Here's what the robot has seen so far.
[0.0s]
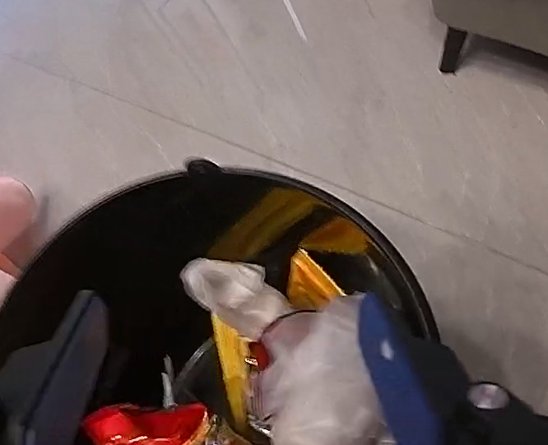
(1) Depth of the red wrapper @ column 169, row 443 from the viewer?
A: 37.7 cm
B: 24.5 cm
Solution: B
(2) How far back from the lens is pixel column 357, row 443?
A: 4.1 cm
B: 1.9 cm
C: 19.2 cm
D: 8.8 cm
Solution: C
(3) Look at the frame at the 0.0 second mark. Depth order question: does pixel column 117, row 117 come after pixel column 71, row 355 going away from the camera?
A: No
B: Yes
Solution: B
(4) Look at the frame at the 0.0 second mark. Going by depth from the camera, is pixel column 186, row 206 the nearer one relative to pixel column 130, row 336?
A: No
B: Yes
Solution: B
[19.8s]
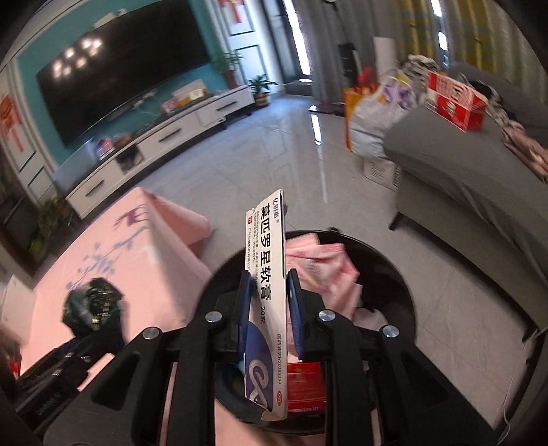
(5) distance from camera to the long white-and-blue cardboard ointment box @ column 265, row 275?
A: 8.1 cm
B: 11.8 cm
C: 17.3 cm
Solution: B
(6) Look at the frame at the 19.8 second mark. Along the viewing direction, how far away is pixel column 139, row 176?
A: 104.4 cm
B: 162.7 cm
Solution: B
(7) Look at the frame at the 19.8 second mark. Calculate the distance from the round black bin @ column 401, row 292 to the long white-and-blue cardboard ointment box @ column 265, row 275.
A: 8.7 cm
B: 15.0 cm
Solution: B
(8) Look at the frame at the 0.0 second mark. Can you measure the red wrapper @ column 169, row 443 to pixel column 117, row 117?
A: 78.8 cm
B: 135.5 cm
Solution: A
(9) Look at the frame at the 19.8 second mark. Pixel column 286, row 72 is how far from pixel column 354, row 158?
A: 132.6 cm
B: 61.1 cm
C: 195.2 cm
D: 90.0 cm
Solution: C
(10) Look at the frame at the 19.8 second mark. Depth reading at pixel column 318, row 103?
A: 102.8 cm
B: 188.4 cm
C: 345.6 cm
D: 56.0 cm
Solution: B
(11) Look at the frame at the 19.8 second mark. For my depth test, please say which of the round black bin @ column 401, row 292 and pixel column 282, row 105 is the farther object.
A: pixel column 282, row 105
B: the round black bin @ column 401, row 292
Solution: A
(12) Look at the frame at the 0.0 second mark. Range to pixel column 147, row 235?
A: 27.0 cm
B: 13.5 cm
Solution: A
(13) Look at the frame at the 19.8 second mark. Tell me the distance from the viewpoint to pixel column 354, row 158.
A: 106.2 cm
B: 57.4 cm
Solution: A
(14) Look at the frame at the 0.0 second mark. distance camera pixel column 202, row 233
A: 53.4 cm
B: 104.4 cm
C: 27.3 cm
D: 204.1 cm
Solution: C
